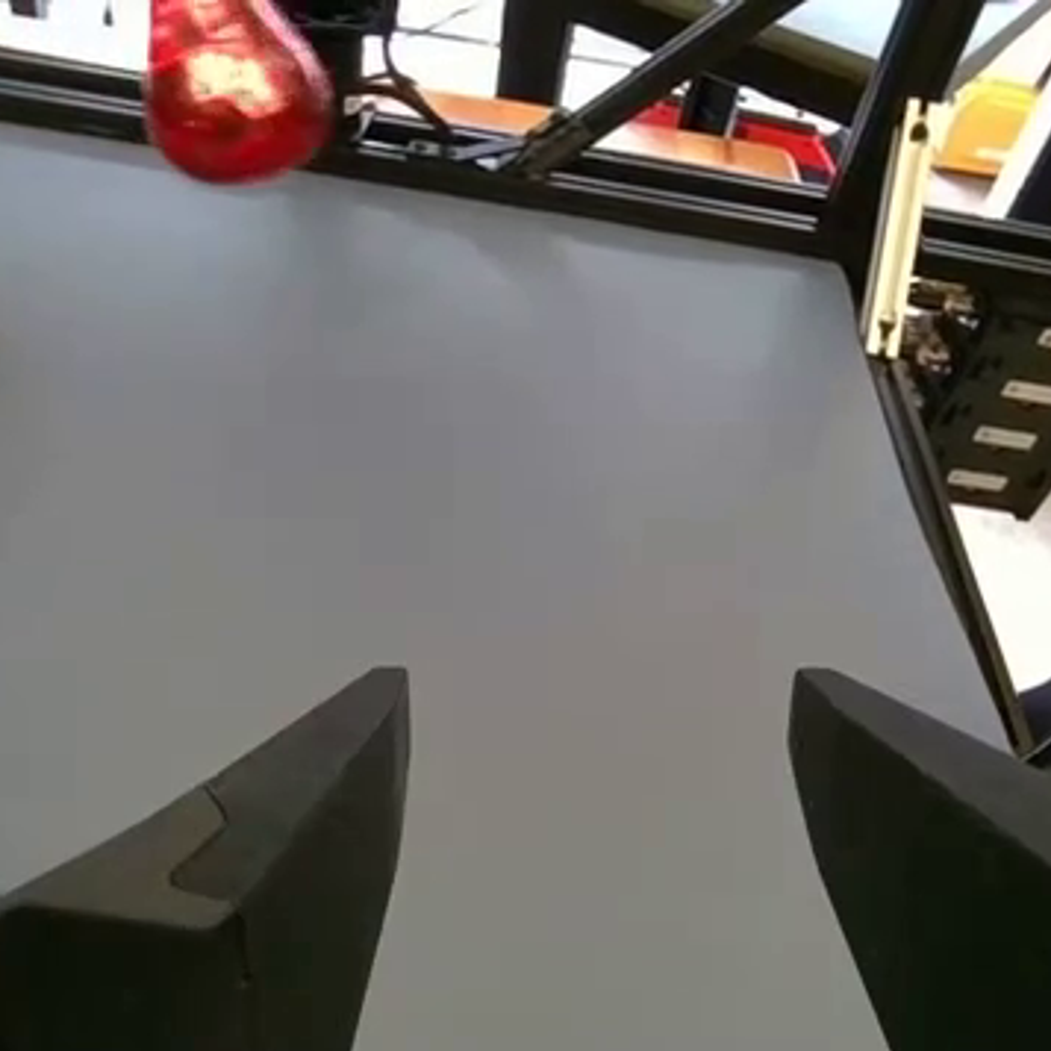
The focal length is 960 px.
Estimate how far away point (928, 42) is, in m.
0.54
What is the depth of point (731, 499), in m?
0.46
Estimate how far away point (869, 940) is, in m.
0.09
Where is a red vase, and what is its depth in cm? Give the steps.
Pixel: (242, 119)
Edges: (145, 91), (331, 91)
Apparent size = 331 − 145 = 186 px
Physical size ≈ 6.7 cm
Depth = focal length × physical size ÷ apparent size = 960 × 6.7 ÷ 186 = 34.6 cm
